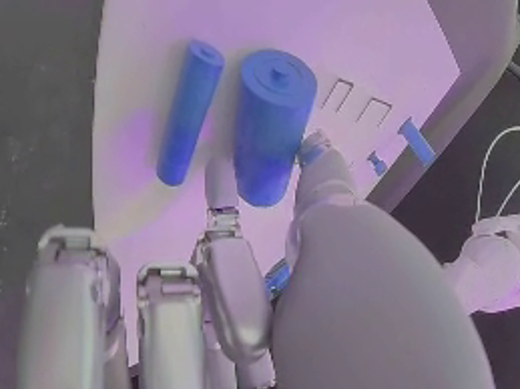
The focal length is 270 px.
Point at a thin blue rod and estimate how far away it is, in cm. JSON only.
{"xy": [187, 113], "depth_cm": 9.5}
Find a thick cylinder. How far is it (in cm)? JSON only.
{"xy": [272, 123], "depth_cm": 10.7}
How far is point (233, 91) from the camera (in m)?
0.121
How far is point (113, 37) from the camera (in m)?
0.071
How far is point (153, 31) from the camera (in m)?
0.079
